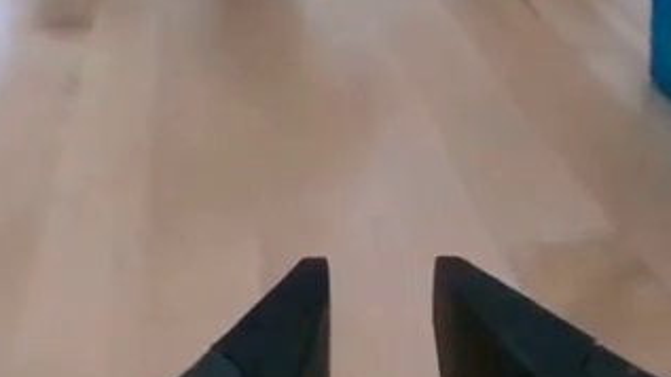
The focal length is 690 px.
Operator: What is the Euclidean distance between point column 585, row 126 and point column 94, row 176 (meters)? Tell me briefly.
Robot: About 0.240 m apart.
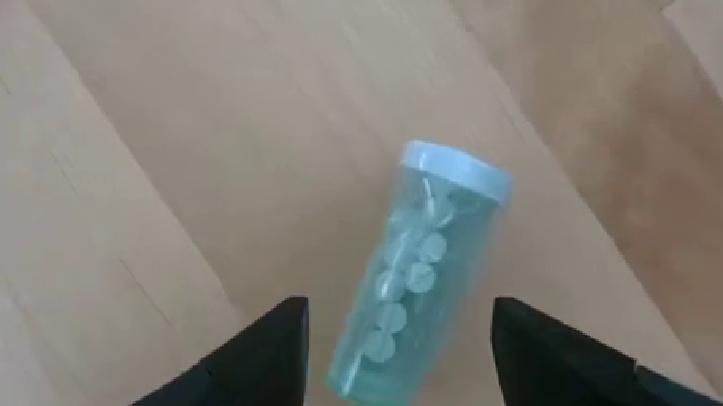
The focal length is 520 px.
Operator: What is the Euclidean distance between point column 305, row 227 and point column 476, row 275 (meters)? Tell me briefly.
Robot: About 0.048 m apart.
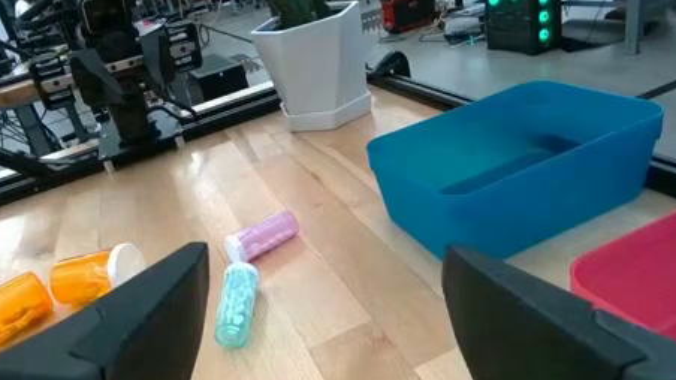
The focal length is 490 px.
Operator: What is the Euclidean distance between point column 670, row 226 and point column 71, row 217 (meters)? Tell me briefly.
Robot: About 0.581 m apart.
